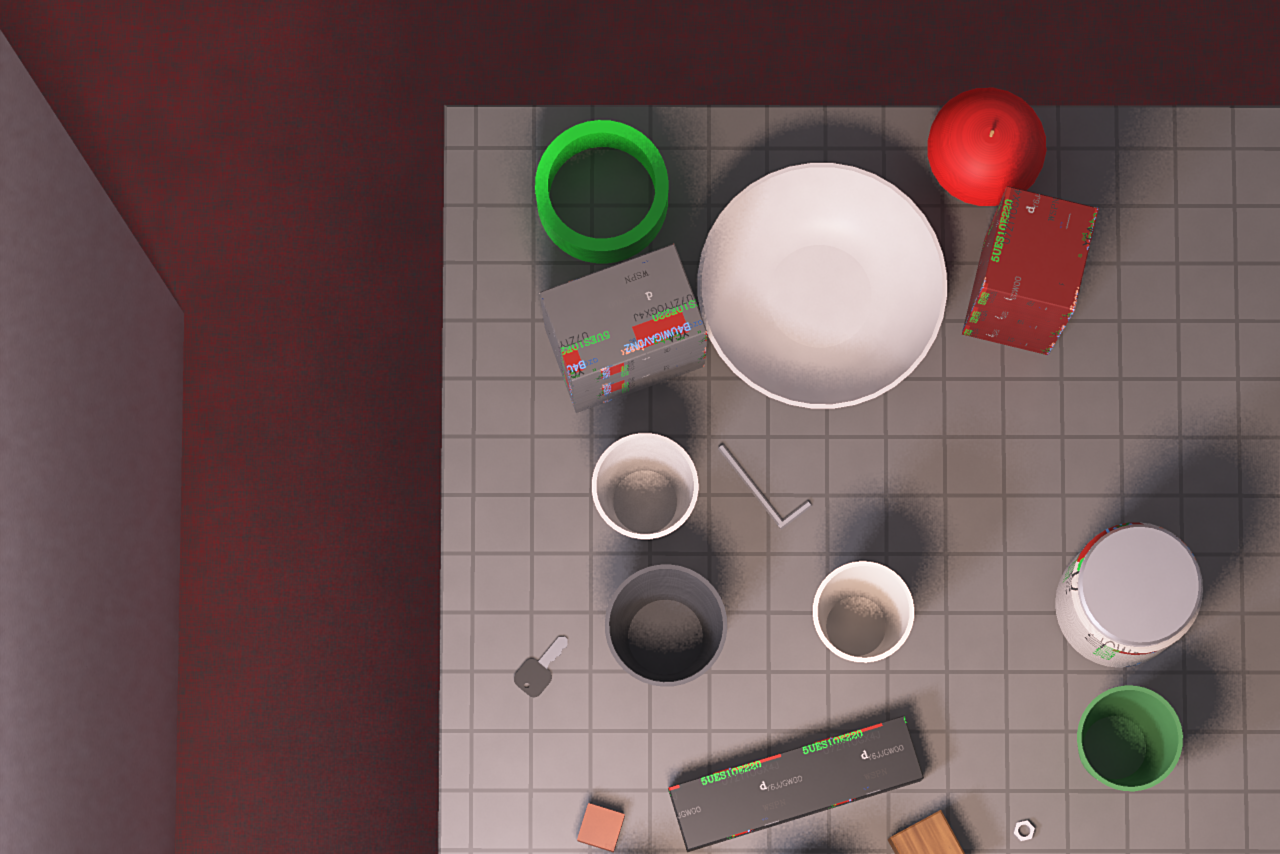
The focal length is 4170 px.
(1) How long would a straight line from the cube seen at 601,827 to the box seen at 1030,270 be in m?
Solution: 0.49 m
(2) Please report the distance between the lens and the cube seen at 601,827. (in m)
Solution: 2.88 m
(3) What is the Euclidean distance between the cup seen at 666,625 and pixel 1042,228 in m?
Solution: 0.40 m
